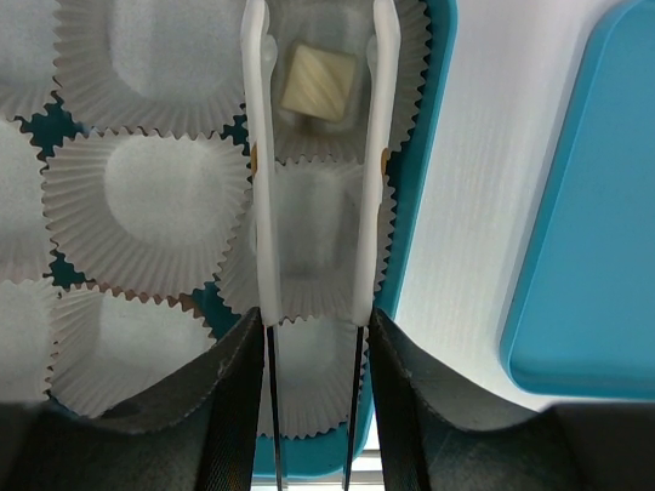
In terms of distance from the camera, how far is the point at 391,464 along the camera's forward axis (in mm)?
100

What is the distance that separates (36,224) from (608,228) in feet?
0.825

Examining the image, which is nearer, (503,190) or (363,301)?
(363,301)

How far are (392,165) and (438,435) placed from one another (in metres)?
0.130

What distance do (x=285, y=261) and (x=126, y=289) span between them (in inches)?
2.47

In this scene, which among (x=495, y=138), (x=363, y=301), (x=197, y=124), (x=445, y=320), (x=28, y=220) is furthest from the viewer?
(x=445, y=320)

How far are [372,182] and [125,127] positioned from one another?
84 millimetres

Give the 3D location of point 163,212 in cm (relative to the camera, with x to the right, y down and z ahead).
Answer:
(-6.2, -1.2, 17.9)

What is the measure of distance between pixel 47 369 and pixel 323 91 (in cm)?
14.9

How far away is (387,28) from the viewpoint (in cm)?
13.4

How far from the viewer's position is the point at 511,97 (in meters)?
0.201

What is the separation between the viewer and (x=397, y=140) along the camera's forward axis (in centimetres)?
17.2

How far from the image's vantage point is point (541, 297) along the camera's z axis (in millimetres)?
233

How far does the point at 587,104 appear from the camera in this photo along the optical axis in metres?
0.205

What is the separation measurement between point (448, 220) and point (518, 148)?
4.3 centimetres

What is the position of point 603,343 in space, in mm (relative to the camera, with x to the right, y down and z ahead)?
(144, 51, 247)

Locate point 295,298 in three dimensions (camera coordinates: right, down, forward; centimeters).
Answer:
(-1.3, 2.1, 19.0)

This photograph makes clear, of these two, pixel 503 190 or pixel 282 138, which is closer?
pixel 282 138

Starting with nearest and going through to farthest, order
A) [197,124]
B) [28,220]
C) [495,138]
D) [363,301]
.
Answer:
[363,301] → [197,124] → [28,220] → [495,138]

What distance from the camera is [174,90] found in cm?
16.7

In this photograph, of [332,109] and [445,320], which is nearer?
[332,109]

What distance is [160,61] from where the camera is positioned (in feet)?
0.535

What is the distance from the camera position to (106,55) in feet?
0.525
